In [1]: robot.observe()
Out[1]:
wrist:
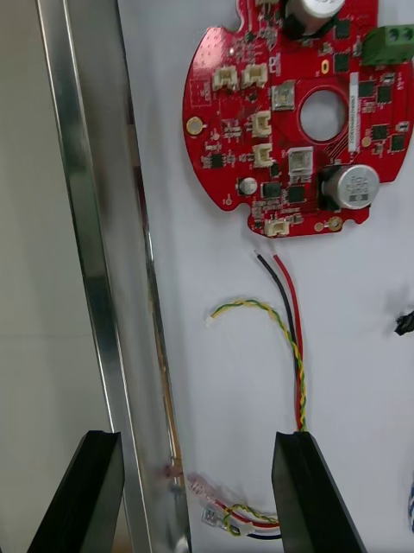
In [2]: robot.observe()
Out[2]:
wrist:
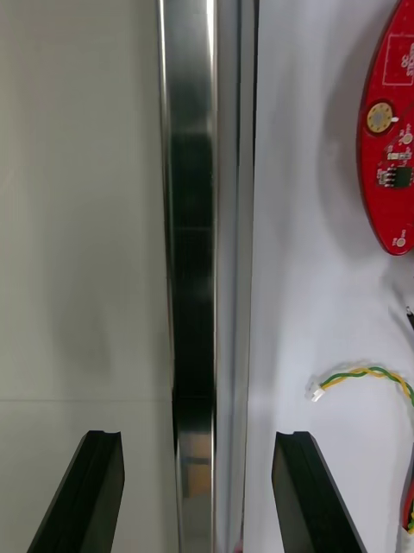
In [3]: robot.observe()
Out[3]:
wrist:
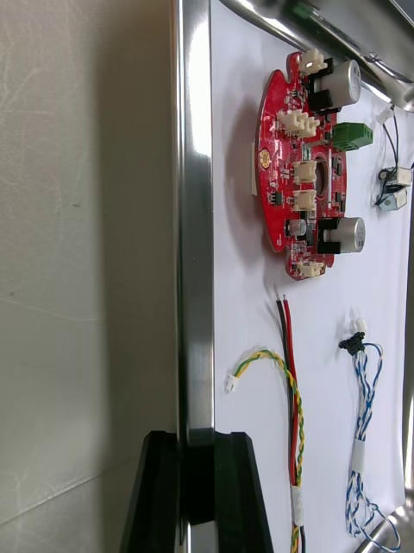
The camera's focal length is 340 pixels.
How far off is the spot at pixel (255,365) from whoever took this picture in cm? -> 14.8 centimeters
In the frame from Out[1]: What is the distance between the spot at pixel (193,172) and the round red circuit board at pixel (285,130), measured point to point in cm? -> 4.1 centimeters
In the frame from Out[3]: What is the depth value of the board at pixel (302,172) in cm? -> 13.1 centimeters
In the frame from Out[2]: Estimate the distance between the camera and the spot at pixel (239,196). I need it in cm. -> 9.6 centimeters
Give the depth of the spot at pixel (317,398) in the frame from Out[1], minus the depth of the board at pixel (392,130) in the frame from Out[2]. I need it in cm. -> 9.5 centimeters
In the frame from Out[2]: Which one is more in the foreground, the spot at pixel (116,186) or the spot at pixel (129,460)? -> the spot at pixel (116,186)
